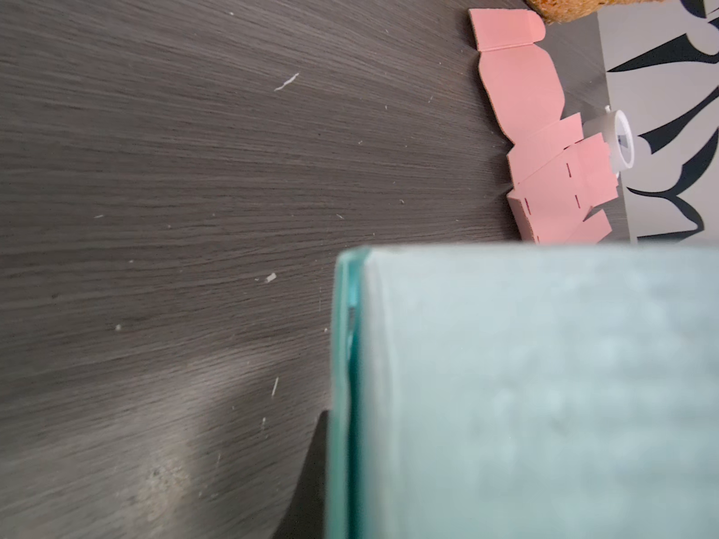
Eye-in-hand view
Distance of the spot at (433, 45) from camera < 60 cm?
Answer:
yes
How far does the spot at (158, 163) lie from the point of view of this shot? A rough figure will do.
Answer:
14 cm
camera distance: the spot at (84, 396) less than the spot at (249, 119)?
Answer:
yes
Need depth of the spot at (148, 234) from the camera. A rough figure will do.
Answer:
14 cm
